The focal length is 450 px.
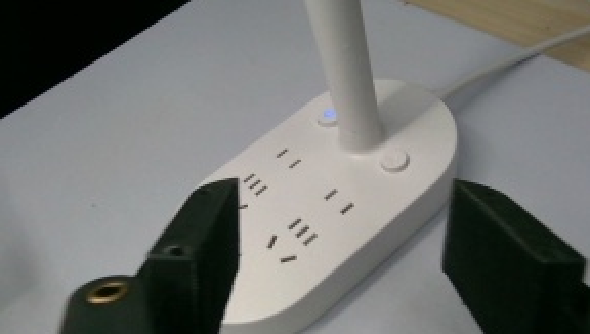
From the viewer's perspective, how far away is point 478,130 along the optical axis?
269 millimetres

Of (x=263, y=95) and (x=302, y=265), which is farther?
(x=263, y=95)

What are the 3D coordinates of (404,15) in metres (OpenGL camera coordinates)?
(0.088, 0.122, -0.359)

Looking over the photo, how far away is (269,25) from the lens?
402 mm

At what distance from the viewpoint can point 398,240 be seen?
0.742 feet

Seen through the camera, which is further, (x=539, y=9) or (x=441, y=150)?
(x=539, y=9)

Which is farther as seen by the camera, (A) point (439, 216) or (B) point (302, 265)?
(A) point (439, 216)

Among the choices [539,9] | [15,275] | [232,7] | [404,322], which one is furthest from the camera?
[232,7]

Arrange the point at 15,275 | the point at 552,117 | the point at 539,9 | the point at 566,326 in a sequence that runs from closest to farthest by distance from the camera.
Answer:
the point at 566,326 < the point at 552,117 < the point at 15,275 < the point at 539,9

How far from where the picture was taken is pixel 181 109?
360 mm

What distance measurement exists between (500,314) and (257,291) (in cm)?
13.9

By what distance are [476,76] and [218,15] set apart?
0.863 ft

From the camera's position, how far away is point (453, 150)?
22.7 cm

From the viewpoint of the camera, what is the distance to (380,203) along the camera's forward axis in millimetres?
218

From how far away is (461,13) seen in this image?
37.3 cm

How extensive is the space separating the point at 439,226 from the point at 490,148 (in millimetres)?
61

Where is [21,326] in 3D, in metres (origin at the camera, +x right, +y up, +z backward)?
(-0.166, -0.097, -0.267)

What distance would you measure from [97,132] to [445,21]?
0.29 meters

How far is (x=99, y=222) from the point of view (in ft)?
1.00

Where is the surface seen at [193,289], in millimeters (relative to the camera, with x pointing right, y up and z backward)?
(-17, -20, -72)

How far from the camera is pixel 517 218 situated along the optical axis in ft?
0.27

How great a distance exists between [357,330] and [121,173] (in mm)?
212

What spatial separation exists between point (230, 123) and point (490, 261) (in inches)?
10.52
